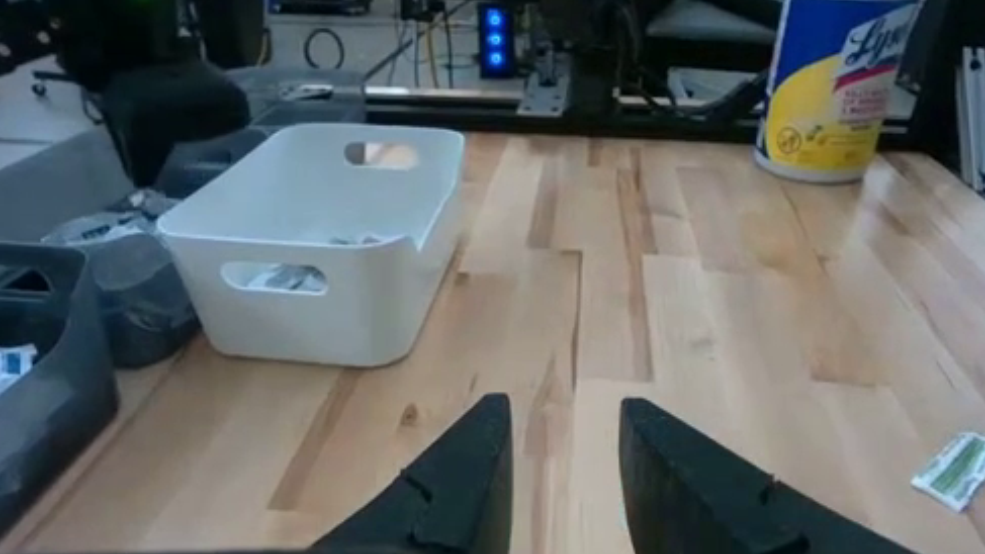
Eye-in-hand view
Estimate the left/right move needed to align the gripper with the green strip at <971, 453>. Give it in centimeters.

Right 21.2 centimeters.

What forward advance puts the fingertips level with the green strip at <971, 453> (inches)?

6.9 inches.

